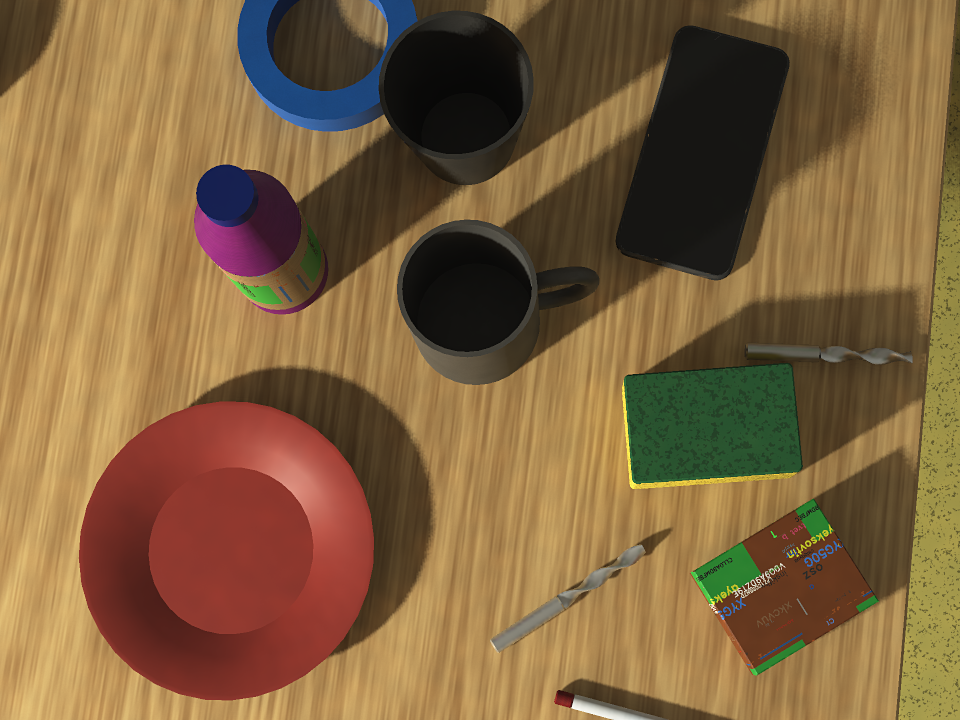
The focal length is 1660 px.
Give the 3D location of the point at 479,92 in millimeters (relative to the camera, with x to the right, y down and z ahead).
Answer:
(0, -167, 1037)

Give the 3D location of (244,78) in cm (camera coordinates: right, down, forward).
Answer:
(-15.0, -17.9, 105.4)

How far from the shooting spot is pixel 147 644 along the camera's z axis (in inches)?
38.69

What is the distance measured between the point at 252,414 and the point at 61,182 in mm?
199

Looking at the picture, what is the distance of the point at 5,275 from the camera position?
104.0cm

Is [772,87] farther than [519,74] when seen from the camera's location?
Yes

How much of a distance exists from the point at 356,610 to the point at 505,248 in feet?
0.75

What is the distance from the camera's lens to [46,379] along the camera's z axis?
1.03 m

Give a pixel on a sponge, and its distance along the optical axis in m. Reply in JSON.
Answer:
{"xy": [711, 426], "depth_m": 0.961}

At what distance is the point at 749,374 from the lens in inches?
38.00

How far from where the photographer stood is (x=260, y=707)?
987 mm

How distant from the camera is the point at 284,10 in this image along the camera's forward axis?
1.05 metres

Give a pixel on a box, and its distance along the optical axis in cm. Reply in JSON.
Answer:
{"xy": [784, 587], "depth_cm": 95.6}

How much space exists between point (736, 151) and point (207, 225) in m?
0.34

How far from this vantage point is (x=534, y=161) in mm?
1035

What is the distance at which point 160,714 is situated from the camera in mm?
989

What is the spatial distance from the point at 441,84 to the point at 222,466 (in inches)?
10.62

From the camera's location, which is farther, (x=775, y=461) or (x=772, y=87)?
(x=772, y=87)
